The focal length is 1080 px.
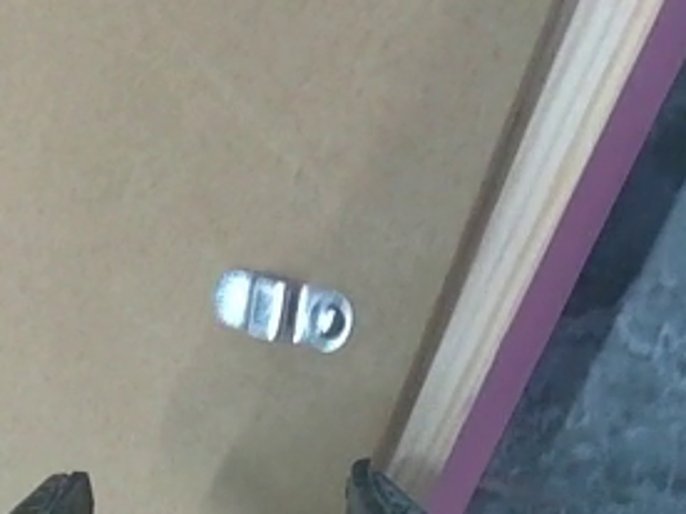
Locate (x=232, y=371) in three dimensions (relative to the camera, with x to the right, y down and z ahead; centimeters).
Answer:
(-1.9, 1.9, 17.9)

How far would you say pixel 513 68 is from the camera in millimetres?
155

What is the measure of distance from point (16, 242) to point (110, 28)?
0.045 meters

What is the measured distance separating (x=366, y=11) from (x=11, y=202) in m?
0.081

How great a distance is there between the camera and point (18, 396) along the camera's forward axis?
8.00 inches

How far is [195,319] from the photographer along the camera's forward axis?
18.3 cm

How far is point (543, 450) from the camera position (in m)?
0.161

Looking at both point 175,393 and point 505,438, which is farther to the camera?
point 175,393

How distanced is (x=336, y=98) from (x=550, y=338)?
49 millimetres

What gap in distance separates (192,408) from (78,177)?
0.048 metres

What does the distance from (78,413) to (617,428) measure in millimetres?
97

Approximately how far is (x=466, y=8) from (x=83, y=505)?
0.087m

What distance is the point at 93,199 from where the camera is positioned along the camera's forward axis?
0.636 feet

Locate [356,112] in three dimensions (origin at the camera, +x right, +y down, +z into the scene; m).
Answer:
(0.002, -0.022, 0.168)

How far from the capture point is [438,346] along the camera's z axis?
15.7 cm

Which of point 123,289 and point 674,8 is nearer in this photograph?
point 674,8

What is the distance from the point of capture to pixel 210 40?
18.1 cm

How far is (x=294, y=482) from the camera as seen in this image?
0.568 feet

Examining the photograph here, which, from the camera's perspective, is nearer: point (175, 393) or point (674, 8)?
point (674, 8)

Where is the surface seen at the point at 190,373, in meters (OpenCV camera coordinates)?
(-0.027, 0.020, 0.183)

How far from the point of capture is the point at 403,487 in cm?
15.8
